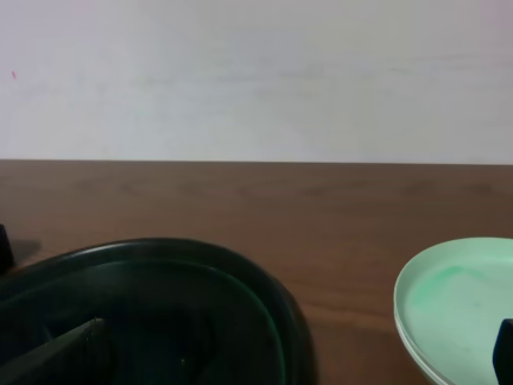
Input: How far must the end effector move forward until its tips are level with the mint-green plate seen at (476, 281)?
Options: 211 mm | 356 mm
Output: 211 mm
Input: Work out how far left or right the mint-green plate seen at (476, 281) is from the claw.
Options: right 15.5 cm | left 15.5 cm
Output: right 15.5 cm
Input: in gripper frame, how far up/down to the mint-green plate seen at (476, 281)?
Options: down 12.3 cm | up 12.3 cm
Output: down 12.3 cm
